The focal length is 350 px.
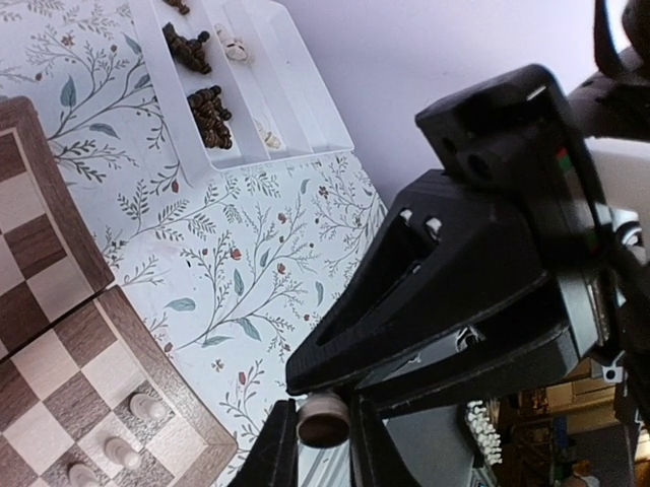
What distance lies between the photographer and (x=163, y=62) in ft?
0.85

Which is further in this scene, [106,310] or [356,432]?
[106,310]

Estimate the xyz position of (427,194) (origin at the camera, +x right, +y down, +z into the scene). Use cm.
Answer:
(3.4, -1.4, 10.7)

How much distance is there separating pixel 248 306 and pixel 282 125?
222 millimetres

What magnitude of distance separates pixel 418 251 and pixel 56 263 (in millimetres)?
190

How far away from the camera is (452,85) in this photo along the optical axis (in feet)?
1.63

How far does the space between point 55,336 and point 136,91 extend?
21.8cm

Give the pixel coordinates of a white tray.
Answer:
(305, 112)

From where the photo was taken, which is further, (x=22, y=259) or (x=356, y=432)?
(x=22, y=259)

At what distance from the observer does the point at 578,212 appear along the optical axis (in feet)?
0.22

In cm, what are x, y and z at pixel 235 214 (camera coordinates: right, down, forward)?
(-8.1, -2.2, 31.5)

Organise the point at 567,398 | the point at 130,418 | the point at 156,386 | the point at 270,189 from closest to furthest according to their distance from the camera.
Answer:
the point at 130,418
the point at 156,386
the point at 270,189
the point at 567,398

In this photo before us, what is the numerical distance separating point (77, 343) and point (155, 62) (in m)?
0.25

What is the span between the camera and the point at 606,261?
6.9 cm

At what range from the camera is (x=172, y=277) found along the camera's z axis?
244 millimetres

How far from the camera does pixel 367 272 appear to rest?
113mm

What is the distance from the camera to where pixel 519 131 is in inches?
2.58

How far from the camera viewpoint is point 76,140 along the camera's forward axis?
206mm
